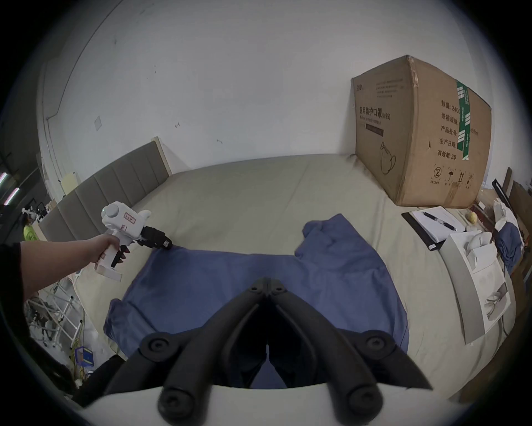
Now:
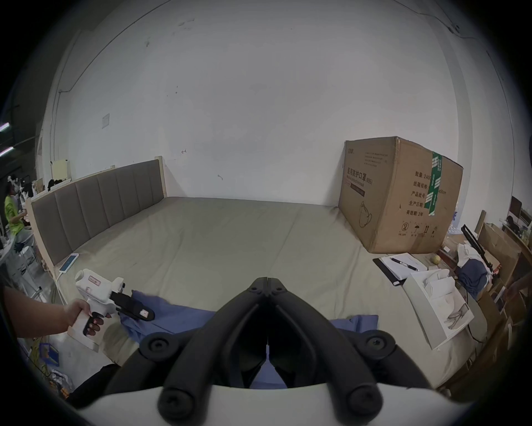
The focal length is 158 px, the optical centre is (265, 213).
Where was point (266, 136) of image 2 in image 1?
[259, 86]
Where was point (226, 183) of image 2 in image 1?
[227, 146]
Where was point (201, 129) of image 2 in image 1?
[189, 98]
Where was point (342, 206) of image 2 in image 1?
[359, 152]
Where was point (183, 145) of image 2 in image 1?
[175, 119]
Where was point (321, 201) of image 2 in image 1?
[335, 149]
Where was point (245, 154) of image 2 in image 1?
[240, 111]
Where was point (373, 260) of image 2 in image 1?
[402, 214]
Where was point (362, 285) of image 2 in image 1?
[389, 249]
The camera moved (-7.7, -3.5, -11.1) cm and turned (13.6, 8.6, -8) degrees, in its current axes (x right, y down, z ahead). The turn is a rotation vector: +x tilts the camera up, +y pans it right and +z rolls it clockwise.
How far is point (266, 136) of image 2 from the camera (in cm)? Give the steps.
In image 1: (259, 86)
Lens distortion: too large to triangulate
Estimated depth ≈ 103.1 cm
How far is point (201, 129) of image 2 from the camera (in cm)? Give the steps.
In image 1: (189, 98)
Lens distortion: too large to triangulate
Estimated depth ≈ 106.0 cm
